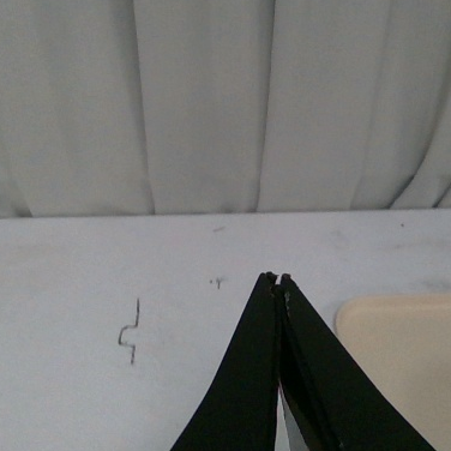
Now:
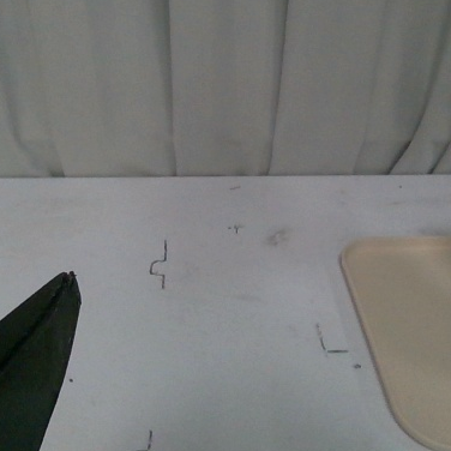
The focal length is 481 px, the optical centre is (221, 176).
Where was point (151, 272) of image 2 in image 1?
[120, 342]
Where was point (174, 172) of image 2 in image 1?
[152, 210]
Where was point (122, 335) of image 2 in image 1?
[82, 428]
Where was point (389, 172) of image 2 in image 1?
[390, 206]
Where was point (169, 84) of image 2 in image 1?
[141, 121]
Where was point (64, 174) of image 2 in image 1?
[31, 214]
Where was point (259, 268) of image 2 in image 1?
hidden
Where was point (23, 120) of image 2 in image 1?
out of view
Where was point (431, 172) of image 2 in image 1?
[436, 205]
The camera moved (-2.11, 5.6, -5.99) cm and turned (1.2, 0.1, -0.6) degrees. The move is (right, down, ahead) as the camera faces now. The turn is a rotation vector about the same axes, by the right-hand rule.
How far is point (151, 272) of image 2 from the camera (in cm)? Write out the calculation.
Same point in image 1: (120, 342)
Lens distortion: small
Corrected for the turn = (120, 342) rotated by (-1.2, -0.1, 0.6) degrees = (117, 352)
Disparity in y = 352 − 272 = 80 px
Pixels from centre = 352 − 176 = 176 px
Depth = (focal length × move down − pixels from centre × move ahead) ÷ disparity = (481 × 5.6 − 176 × (-5.99)) ÷ 80 = (2693.6 − (-1054.24)) ÷ 80 = 3747.84 ÷ 80 = 46.8 cm
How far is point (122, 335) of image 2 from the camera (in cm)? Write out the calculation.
Same point in image 1: (82, 428)
Lens distortion: small
Corrected for the turn = (82, 428) rotated by (-1.2, -0.1, 0.6) degrees = (77, 440)
Disparity in y = 440 − 335 = 105 px
Pixels from centre = 440 − 176 = 264 px
Depth = (focal length × move down − pixels from centre × move ahead) ÷ disparity = (481 × 5.6 − 264 × (-5.99)) ÷ 105 = (2693.6 − (-1581.36)) ÷ 105 = 4274.96 ÷ 105 = 40.7 cm
